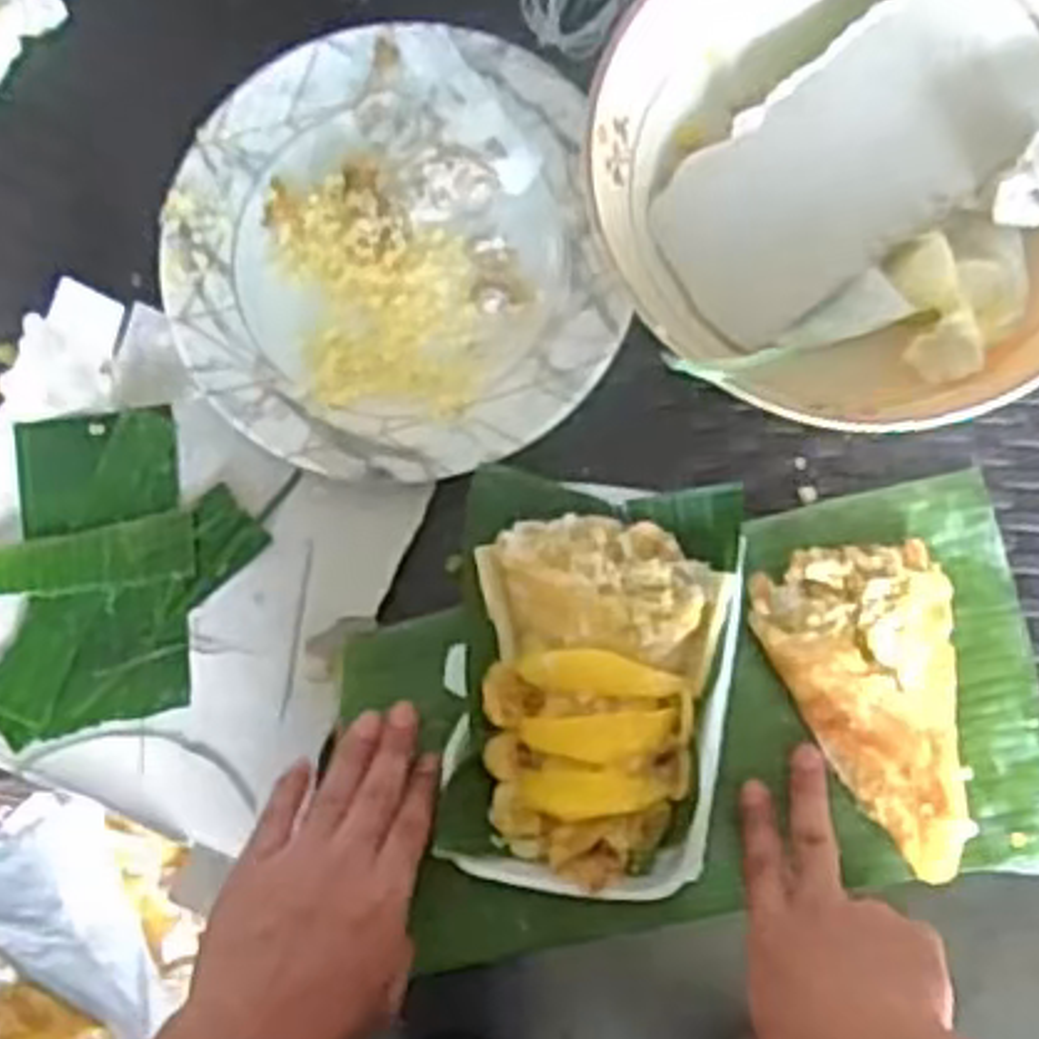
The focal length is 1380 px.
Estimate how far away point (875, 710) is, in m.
0.609
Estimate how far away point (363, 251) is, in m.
0.654
